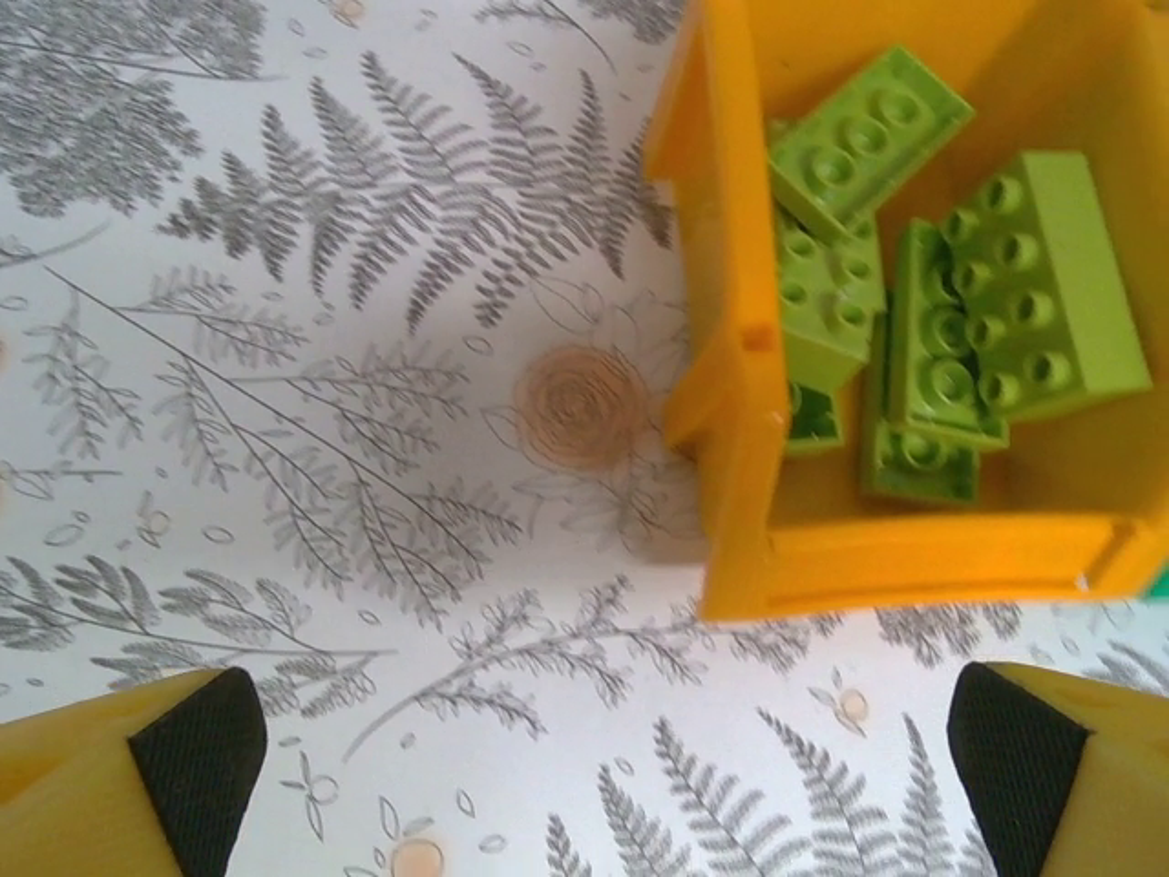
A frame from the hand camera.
Measured point to point, the lime green brick at pixel column 850, row 154 and the orange bin at pixel column 1056, row 73 are 6.0 centimetres apart.
From the lens, the orange bin is about 19.7 centimetres away.
The span of the lime green brick at pixel column 850, row 154 from edge to edge is 3.3 centimetres.
